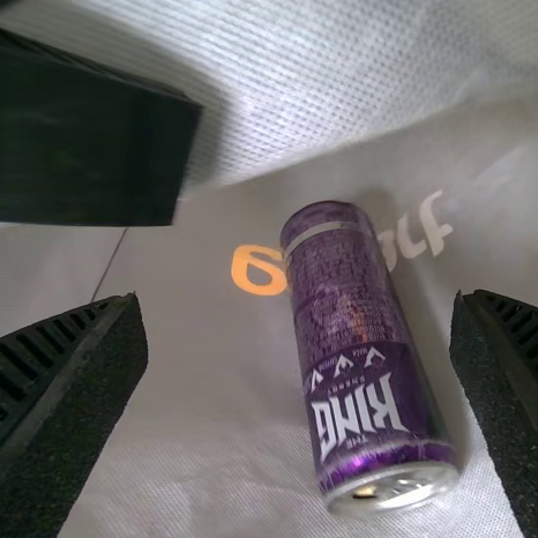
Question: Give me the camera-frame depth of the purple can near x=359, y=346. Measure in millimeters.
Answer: 183 mm.

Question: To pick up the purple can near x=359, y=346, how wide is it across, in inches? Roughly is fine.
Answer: 2 in.

